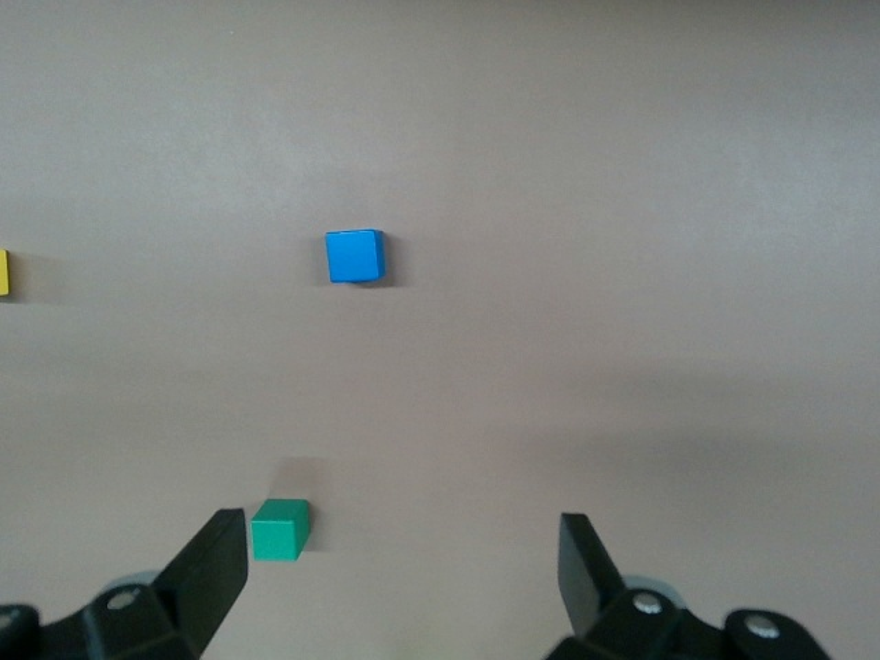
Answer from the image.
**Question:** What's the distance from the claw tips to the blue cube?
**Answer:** It's 0.390 m.

